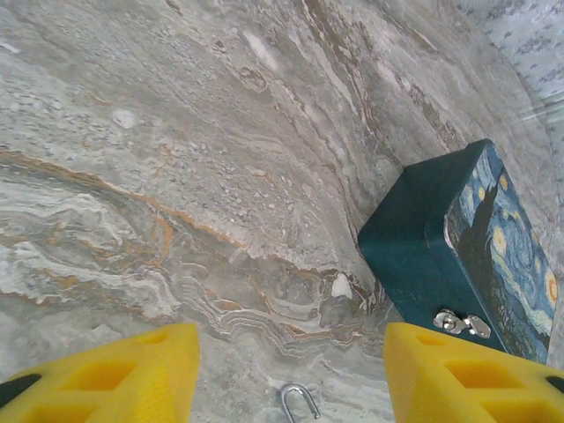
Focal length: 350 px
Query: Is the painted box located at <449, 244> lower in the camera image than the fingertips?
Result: no
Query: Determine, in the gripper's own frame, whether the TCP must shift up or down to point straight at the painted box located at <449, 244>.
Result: down
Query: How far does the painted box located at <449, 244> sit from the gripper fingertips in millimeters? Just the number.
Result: 160
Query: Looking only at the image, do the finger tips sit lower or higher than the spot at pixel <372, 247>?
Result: lower
